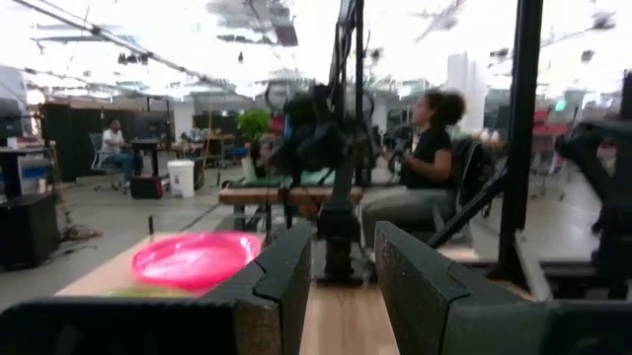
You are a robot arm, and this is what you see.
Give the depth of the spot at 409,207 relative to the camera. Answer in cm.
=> 184.1 centimetres.
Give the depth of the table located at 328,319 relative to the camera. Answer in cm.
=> 55.5 centimetres.
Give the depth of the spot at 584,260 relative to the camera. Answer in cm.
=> 73.2 centimetres.
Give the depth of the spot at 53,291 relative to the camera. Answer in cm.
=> 226.5 centimetres.
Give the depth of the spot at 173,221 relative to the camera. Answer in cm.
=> 383.3 centimetres.
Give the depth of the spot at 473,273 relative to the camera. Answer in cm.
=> 6.8 centimetres.
